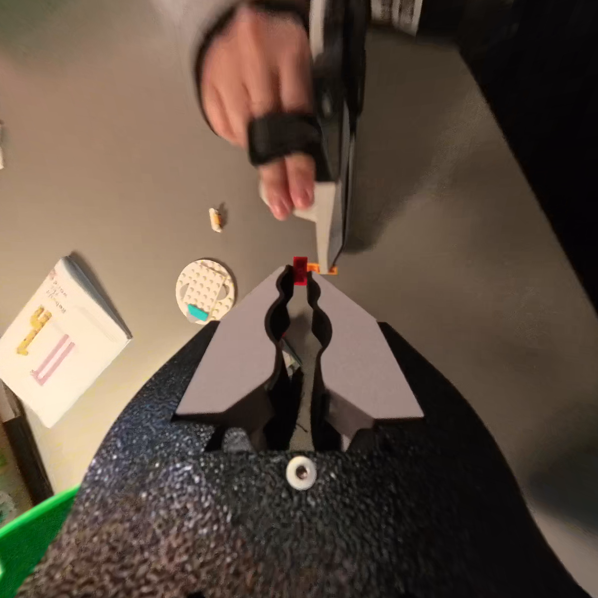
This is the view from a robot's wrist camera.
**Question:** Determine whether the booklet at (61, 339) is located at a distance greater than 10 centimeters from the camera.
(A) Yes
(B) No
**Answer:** A

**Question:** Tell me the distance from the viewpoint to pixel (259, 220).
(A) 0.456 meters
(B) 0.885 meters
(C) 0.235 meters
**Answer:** C

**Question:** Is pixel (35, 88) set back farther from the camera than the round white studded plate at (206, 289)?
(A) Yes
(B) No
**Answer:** A

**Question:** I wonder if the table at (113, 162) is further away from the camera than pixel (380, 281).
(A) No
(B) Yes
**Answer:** B

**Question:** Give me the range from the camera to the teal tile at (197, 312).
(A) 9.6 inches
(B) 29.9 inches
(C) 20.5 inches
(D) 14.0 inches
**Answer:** A

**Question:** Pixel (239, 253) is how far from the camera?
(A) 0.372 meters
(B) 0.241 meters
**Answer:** B

